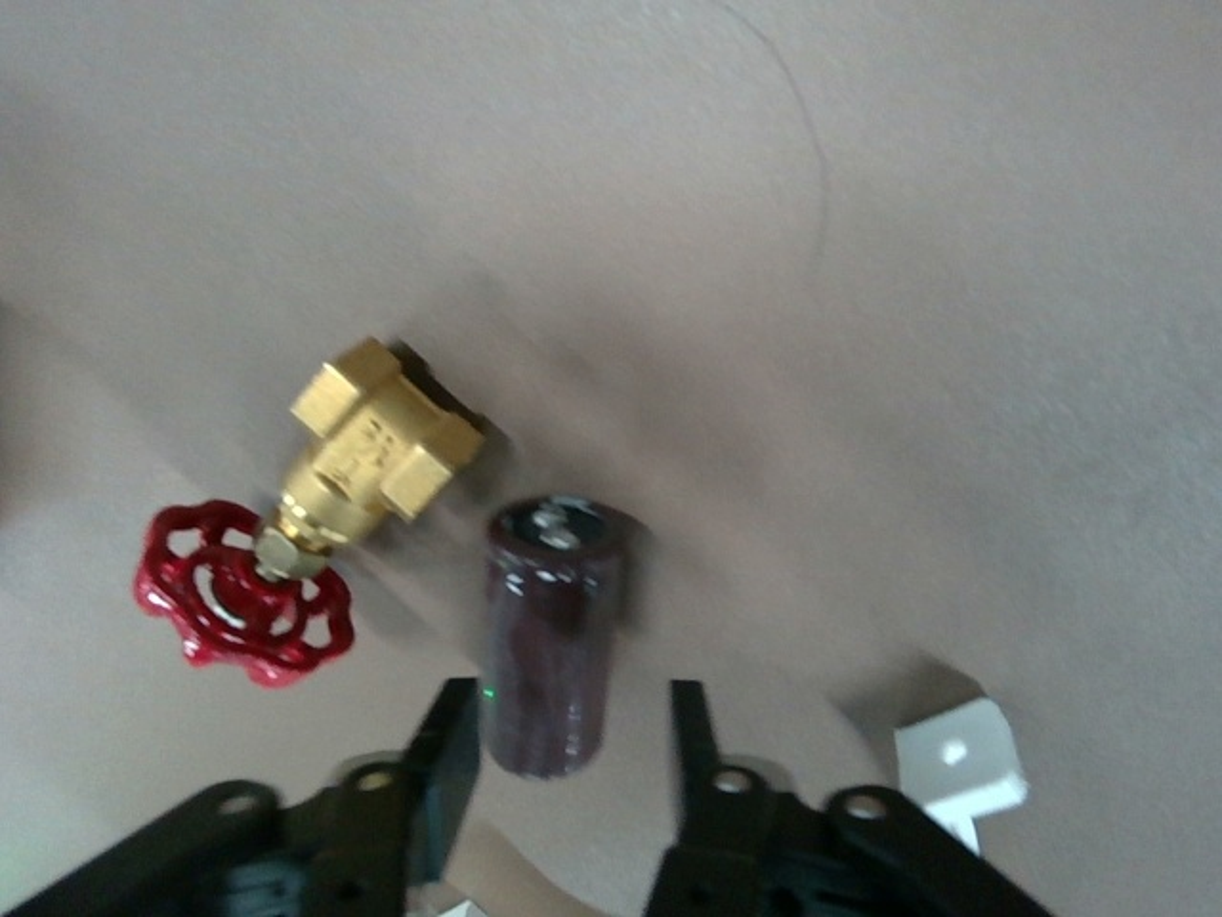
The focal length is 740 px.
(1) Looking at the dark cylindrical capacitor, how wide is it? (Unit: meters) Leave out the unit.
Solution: 0.028
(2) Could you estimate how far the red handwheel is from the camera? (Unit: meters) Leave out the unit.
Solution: 0.168
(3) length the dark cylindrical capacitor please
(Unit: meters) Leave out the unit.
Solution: 0.065
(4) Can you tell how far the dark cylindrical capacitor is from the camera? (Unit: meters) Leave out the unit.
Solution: 0.156
